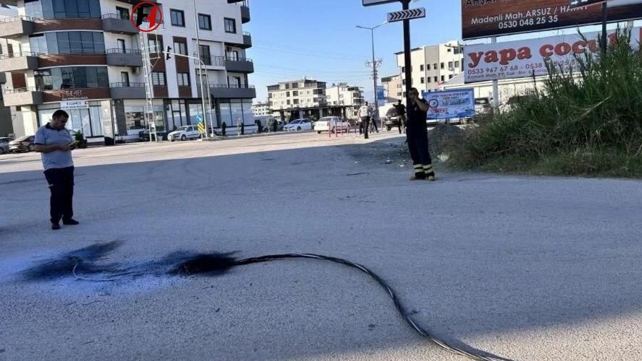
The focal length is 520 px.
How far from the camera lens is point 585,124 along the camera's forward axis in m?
10.7

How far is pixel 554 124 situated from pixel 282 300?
29.0 ft

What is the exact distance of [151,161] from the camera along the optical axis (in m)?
21.4

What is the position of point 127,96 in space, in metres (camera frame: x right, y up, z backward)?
(-20.20, 8.73, -54.51)

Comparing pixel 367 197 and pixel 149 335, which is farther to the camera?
pixel 367 197

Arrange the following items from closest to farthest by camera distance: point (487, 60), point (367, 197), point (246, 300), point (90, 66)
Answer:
point (246, 300) → point (367, 197) → point (487, 60) → point (90, 66)

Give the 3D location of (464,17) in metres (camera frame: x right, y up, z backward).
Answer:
(5.49, 6.26, -20.36)

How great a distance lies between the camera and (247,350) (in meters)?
3.44

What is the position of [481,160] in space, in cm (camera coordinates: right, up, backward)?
(359, 45, -1186)

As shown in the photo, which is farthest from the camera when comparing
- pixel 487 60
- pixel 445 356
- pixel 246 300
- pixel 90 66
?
pixel 90 66

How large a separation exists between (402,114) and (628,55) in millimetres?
4824

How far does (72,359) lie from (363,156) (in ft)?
47.3

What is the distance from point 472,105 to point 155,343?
23023 millimetres

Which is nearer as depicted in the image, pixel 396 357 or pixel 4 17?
pixel 396 357

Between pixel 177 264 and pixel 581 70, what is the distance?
998 cm

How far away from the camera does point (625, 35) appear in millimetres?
11845

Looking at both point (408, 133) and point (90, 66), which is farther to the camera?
point (90, 66)

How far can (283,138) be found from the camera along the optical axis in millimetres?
40477

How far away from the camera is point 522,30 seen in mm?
19890

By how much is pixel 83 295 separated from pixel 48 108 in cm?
5694

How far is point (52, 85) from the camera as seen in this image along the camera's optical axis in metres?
52.4

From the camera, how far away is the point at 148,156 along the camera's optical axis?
25083 mm

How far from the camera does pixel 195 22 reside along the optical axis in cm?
4839
